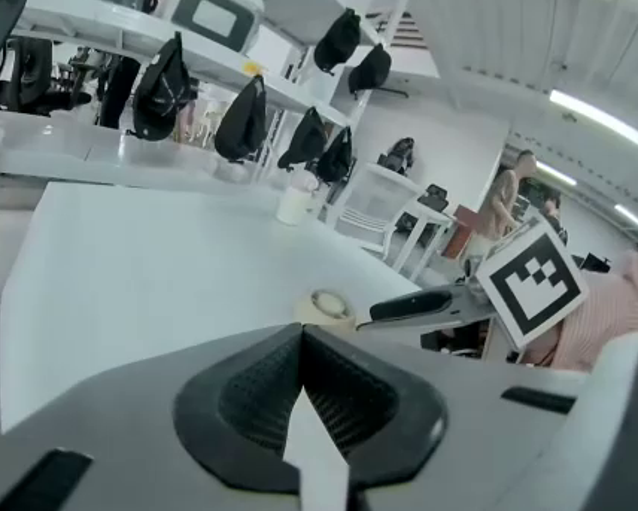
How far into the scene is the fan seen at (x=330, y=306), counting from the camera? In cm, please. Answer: 25.5cm
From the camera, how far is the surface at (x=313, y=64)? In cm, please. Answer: 108.3cm
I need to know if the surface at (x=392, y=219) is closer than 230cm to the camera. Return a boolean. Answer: True
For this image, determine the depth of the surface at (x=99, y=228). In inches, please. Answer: 9.0in
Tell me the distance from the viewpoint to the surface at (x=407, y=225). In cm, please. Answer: 400.5cm
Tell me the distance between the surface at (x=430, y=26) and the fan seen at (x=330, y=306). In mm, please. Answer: 3124mm
